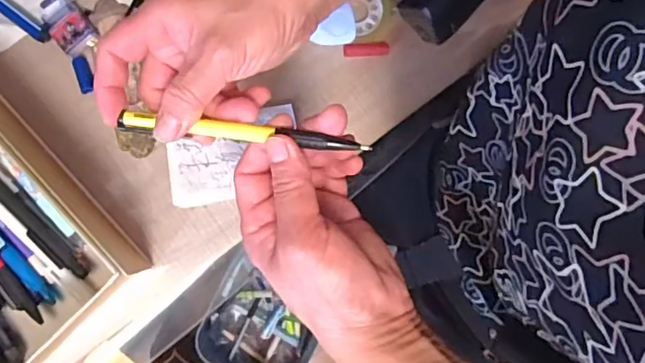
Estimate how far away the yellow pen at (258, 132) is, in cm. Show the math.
Edge pixels: (118, 119), (371, 148)
Actual size parallel to the image plane ≈ 13.8 cm
Size in the image = √((371 - 118)² + (148 - 119)²) = 255 px
Focal length ≈ 540 px
Distance = focal length · actual size / size in the image = 540 · 13.8 / 255 = 29.2 cm
